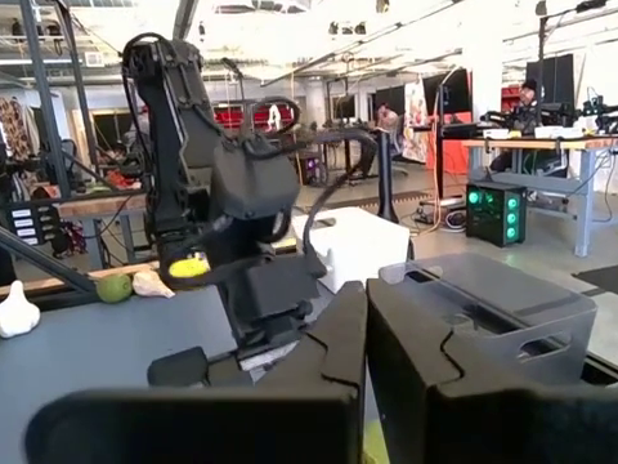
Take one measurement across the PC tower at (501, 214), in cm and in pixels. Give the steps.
Actual span ≈ 50.2 cm
Opposite edges: (466, 214), (525, 214)
Span in the image = 525 - 466 = 59 px
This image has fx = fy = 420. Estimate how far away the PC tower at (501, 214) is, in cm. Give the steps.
Depth = focal length · actual span / span in the image = 420 · 50.2 / 59 = 357.4 cm
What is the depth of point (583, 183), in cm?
334.7
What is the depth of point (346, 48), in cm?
506.7
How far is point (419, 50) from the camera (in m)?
5.174
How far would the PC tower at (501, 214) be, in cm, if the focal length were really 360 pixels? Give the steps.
Depth = focal length · actual span / span in the image = 360 · 50.2 / 59 = 306.3 cm
